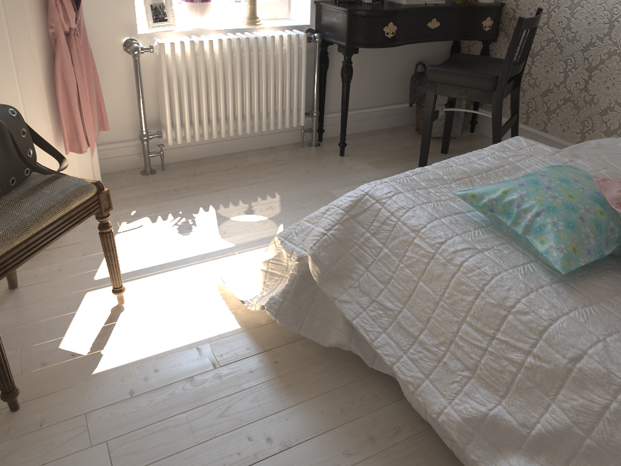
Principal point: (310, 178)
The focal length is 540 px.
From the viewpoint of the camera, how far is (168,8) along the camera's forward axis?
270cm

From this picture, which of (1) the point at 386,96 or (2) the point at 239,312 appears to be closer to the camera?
(2) the point at 239,312

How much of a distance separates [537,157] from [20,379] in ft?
5.44

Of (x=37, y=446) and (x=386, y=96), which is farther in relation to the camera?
(x=386, y=96)

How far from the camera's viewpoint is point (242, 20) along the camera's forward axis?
2922mm

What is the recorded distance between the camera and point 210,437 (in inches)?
53.1

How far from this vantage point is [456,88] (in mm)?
2611

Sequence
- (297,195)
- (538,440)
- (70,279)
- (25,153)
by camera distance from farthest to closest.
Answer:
(297,195)
(70,279)
(25,153)
(538,440)

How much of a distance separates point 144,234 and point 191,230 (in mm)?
191

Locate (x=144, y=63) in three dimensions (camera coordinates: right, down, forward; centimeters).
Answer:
(-83, -58, 267)

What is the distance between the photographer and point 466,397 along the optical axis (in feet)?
3.73

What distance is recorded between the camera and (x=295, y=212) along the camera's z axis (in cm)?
245

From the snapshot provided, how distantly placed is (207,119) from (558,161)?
1734mm

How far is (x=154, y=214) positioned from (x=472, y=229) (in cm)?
153

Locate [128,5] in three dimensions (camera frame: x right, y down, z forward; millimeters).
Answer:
(-862, -819, 2530)

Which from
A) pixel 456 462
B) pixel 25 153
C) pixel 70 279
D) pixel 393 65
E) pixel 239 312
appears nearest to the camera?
pixel 456 462

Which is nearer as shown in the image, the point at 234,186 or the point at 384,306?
the point at 384,306

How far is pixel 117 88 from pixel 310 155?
3.58 feet

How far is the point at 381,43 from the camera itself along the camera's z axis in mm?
2787

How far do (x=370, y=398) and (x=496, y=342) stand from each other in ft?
1.65

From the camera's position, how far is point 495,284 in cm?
116

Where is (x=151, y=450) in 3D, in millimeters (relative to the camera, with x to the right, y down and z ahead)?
(-390, 664, 1310)

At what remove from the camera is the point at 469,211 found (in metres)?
1.42
